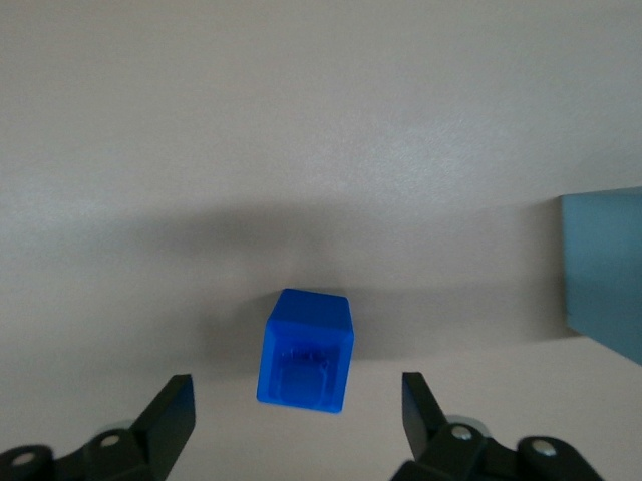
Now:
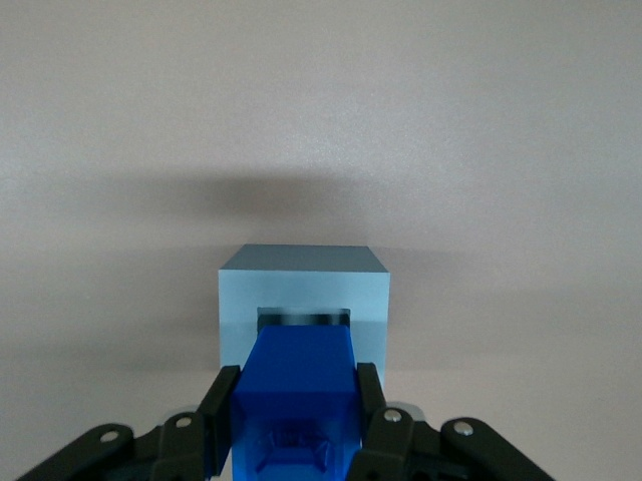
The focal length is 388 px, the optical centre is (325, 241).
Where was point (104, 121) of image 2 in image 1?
[406, 83]
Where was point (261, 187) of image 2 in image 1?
[576, 132]
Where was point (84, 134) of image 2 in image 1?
[386, 99]
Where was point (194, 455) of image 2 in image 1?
on the gripper
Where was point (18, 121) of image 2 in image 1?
[317, 95]
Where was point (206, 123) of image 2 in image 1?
[513, 70]
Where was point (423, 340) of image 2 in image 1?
out of view
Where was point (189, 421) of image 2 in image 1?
on the gripper
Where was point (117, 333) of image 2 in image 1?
[427, 311]
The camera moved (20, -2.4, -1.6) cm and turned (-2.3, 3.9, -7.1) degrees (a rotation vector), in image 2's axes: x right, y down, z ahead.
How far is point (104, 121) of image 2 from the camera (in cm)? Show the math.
In image 1: (406, 83)
Lens distortion: small
With the camera's turn undone = (406, 83) rotated by (2.3, -3.9, 7.1) degrees = (400, 77)
Shift in x = 400 − 104 = 296 px
Pixels from centre = 400 − 325 = 75 px
Depth = (focal length × move right − pixels from centre × move ahead) / shift = (388 × 20 − 75 × (-1.6)) / 296 = (7760 − (-120)) / 296 = 7880 / 296 = 26.6 cm
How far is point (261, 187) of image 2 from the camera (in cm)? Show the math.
In image 1: (576, 132)
Lens distortion: small
With the camera's turn undone = (576, 132) rotated by (2.3, -3.9, 7.1) degrees = (554, 149)
Shift in x = 554 − 261 = 293 px
Pixels from centre = 554 − 325 = 229 px
Depth = (focal length × move right − pixels from centre × move ahead) / shift = (388 × 20 − 229 × (-1.6)) / 293 = (7760 − (-366.4)) / 293 = 8126.4 / 293 = 27.7 cm
